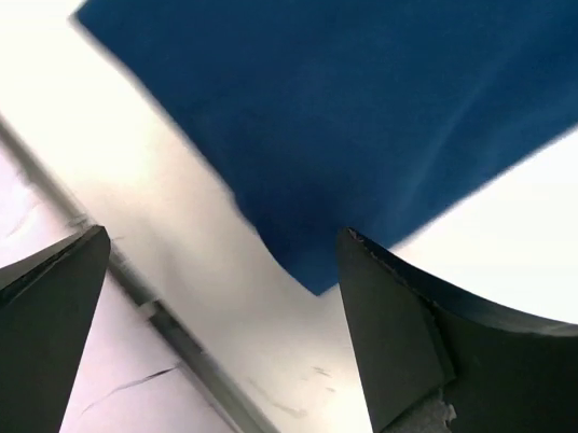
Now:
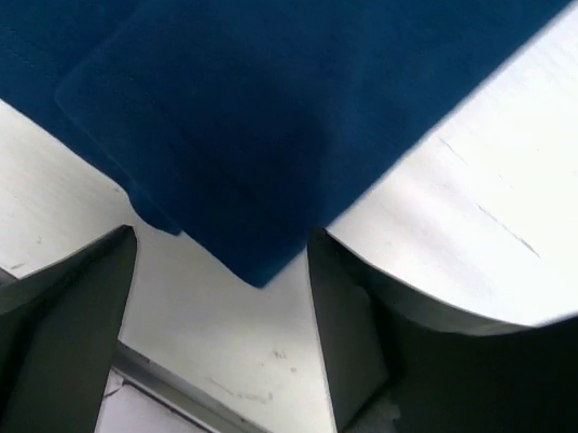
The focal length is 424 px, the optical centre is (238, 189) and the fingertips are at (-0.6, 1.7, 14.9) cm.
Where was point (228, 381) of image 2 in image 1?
[268, 387]
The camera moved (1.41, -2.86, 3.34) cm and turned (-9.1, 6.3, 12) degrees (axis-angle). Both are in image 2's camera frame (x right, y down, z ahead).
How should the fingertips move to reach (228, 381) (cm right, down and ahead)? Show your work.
In image 1: (268, 387)
Lens distortion: small
Corrected for the turn = (268, 387) rotated by (9.1, -6.3, -12) degrees = (252, 304)
Parallax in y = 304 - 381 = -77 px
Pixels from centre = 304 - 189 = 115 px
Depth = (focal length * move down - pixels from centre * move ahead) / parallax = (424 * (-2.86) - 115 * 3.34) / (-77) = (-1212.64 - 384.1) / (-77) = -1596.74 / (-77) = 20.7 cm
Right of the camera = (x - centre x) * depth / focal length = (228 - 238) * 20.7 / 424 = -0.5 cm
Down from the camera = (y - centre y) * depth / focal length = (381 - 189) * 20.7 / 424 = 9.4 cm
From the fingertips = (right, down, depth) - fingertips = (-0.5, 9.4, 20.7) - (-0.6, 1.7, 14.9) = (0.1, 7.7, 5.8) cm
Is that point where the fingertips would close? no
